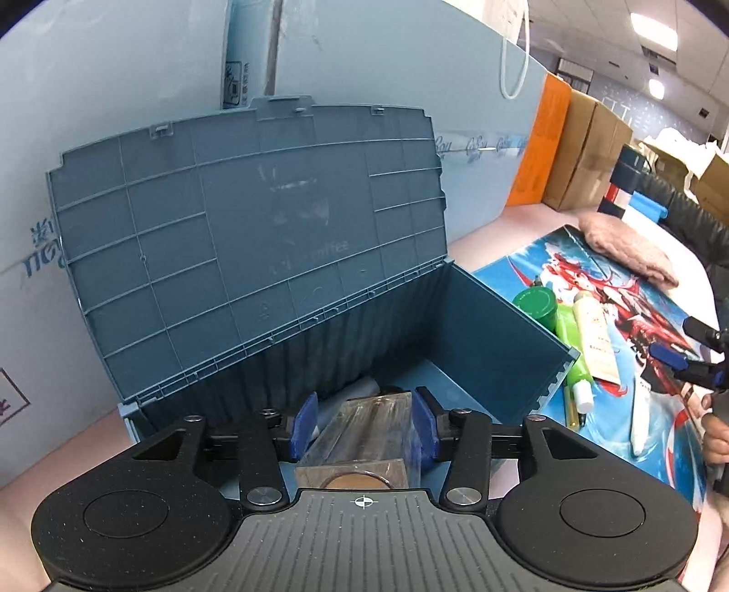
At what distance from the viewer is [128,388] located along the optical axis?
0.350ft

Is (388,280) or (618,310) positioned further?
(618,310)

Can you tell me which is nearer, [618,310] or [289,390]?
[289,390]

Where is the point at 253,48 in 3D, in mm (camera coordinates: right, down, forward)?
(-55, -132, 123)

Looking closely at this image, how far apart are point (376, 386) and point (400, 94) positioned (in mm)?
207

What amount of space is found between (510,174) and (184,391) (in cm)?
51.0

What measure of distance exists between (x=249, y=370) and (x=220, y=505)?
0.09 meters

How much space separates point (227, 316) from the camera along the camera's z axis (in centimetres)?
13.1

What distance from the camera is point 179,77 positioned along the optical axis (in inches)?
4.52

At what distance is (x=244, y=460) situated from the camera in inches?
2.92

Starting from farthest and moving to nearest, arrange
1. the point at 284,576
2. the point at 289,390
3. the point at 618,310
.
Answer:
1. the point at 618,310
2. the point at 289,390
3. the point at 284,576

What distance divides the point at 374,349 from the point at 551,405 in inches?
6.59

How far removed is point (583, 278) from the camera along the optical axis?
1.425ft

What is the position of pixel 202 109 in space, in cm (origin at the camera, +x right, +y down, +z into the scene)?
(-8.3, -10.5, 13.6)

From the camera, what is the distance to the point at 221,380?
0.447 feet

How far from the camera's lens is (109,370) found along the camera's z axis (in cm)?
10.0

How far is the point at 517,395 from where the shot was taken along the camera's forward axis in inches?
8.37

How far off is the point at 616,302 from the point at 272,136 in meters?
0.50

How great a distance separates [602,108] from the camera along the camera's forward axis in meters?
0.48

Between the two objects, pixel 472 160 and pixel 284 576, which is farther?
pixel 472 160

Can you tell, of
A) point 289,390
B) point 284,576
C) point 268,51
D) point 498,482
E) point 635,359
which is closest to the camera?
point 284,576

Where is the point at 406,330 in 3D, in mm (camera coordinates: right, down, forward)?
(28, 11, 234)

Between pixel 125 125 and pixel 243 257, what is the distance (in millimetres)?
92
